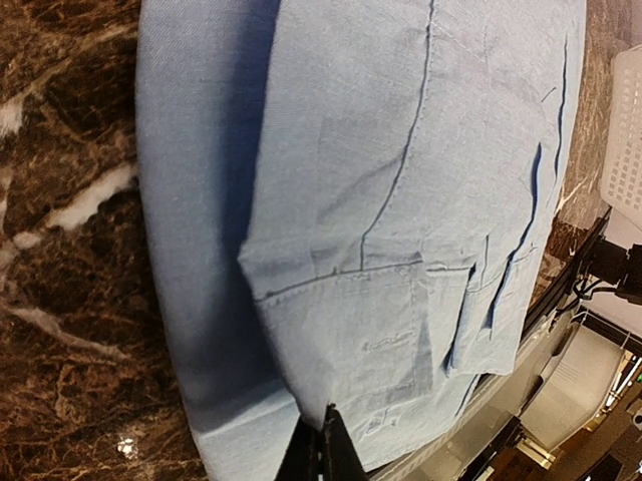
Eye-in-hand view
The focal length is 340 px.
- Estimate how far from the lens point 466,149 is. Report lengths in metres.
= 0.113
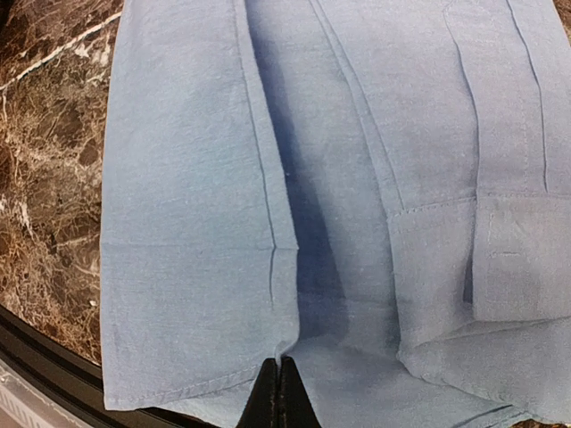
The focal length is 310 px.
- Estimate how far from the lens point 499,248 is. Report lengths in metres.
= 0.104
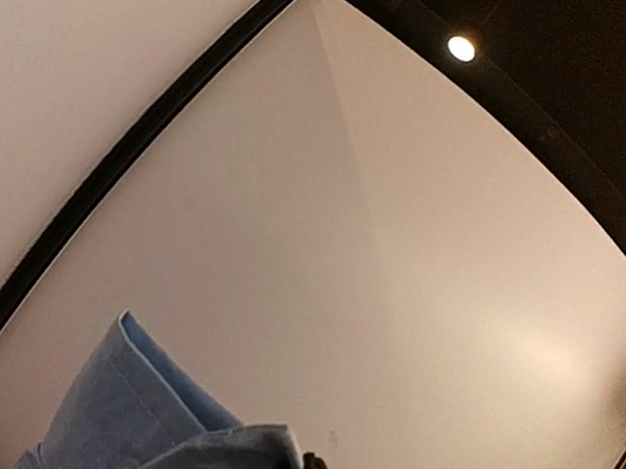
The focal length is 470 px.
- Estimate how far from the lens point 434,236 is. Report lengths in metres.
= 0.686
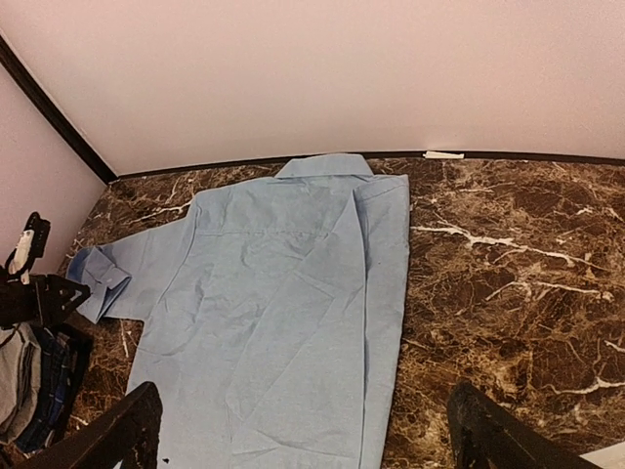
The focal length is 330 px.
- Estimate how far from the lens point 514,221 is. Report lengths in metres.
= 0.369
